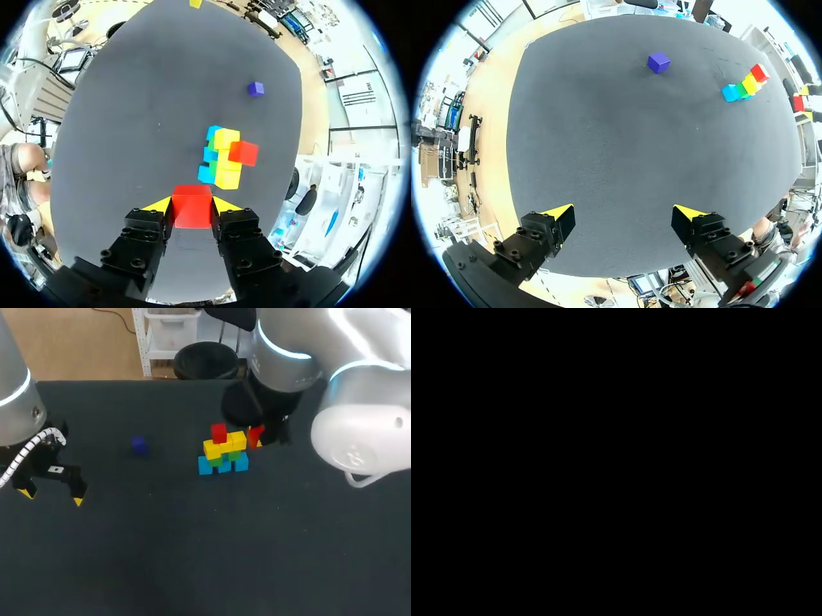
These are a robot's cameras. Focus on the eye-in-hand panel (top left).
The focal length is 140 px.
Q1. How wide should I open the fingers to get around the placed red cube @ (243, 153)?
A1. roughly 41 millimeters

